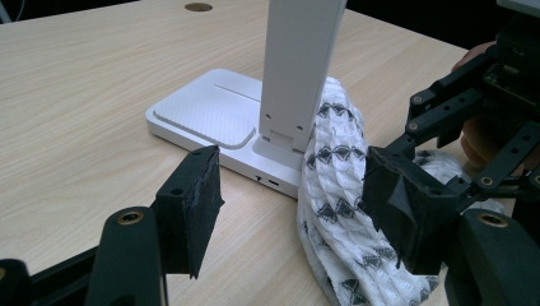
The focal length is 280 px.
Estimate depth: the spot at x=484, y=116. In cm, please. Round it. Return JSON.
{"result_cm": 18}
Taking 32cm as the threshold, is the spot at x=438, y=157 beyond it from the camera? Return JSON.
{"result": false}
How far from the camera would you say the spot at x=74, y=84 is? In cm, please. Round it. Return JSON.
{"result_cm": 29}
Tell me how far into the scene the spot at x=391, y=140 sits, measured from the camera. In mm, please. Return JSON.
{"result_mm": 271}
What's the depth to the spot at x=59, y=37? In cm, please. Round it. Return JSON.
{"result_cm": 36}
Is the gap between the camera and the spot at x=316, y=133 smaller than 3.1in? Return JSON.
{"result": false}
